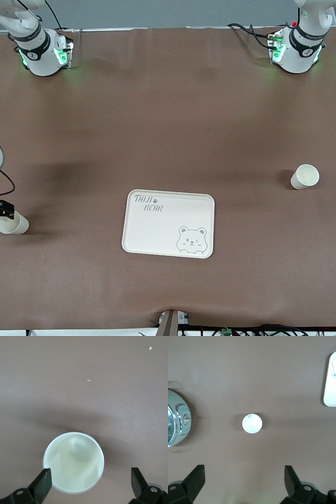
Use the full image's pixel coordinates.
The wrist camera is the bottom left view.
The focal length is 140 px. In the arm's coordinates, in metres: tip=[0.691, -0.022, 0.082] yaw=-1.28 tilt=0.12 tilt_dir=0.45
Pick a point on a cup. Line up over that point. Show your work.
Cup: at (73, 462)
Spot straight below the gripper: (94, 455)
Offset right in the picture ≈ -0.034 m
Offset up in the picture ≈ -0.011 m
Picture right, in the arm's axes = (cos(yaw), sin(yaw)) = (cos(-1.28), sin(-1.28)) = (0.287, -0.958)
Picture up, in the arm's axes = (-sin(yaw), cos(yaw)) = (0.958, 0.287)
Move = offset right × picture right + offset up × picture up = -0.034 × (0.287, -0.958) + (-0.011) × (0.958, 0.287) = (-0.020, 0.029) m
Target = tip + move = (0.691, -0.022) + (-0.020, 0.029) = (0.671, 0.007) m
Length of the move = √((-0.020)² + 0.029²) = 0.035 m
Lined up to begin with (within 0.02 m)? 0.035 ≥ 0.02, so no
